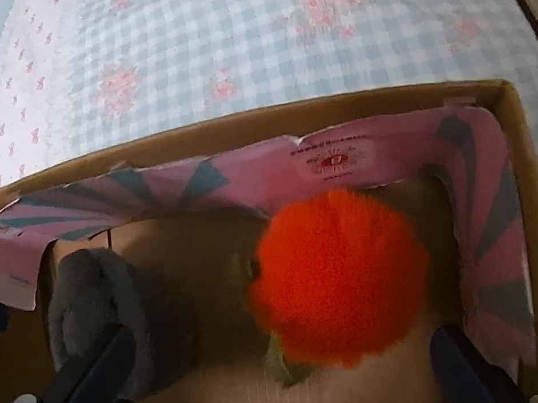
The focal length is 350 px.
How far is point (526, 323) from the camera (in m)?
0.08
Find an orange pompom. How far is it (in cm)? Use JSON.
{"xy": [337, 290], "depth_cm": 12.8}
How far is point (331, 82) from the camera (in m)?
0.20
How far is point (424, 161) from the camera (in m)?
0.14
